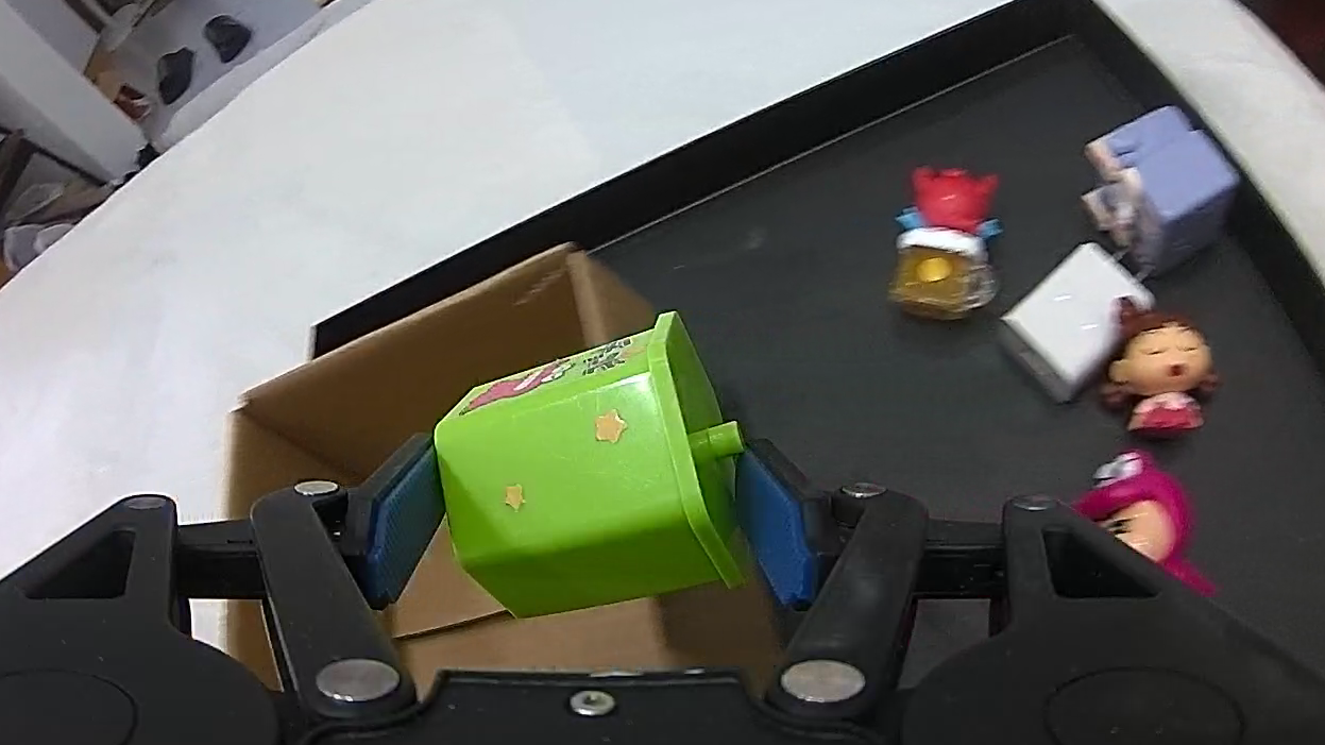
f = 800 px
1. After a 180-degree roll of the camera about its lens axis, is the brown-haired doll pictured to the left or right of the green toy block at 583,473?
left
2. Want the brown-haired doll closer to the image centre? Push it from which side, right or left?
right
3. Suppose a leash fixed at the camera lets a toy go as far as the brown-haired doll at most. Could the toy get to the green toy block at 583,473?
yes
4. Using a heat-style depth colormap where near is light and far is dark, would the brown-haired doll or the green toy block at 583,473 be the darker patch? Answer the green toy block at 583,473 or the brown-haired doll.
the brown-haired doll
